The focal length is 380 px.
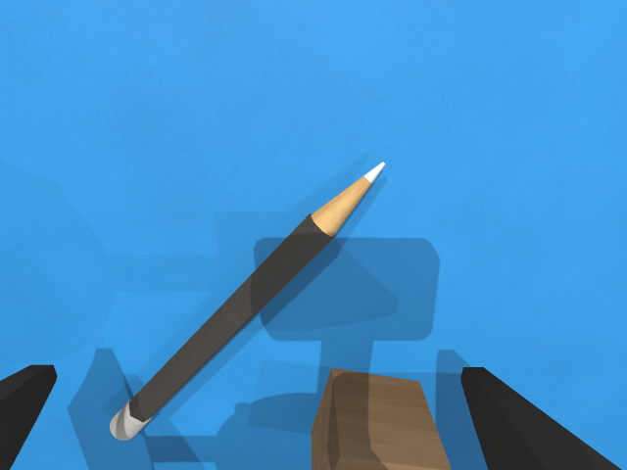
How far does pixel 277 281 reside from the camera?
0.09 metres

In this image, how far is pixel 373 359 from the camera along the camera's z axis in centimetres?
11.5

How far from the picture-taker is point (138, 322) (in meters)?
0.11

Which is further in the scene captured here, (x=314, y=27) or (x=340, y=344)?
(x=340, y=344)

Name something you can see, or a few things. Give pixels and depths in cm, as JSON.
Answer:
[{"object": "pencil", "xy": [241, 306], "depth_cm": 9.6}, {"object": "cube", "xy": [374, 425], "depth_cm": 10.1}]

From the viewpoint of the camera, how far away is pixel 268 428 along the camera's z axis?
127 mm

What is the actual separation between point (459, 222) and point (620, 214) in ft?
0.13

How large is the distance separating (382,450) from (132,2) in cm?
11.3

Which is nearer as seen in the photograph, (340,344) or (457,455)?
(340,344)

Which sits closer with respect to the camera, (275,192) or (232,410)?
(275,192)

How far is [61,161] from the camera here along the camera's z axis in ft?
0.29

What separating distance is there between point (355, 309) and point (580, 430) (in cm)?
9.5

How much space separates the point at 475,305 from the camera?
0.11 meters

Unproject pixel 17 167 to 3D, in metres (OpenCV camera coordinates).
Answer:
(-0.068, -0.015, 0.088)

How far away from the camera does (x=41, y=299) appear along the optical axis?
0.10m

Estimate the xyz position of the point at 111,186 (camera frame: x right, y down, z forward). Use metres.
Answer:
(-0.048, -0.011, 0.090)

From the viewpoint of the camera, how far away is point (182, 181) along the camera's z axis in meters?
0.09
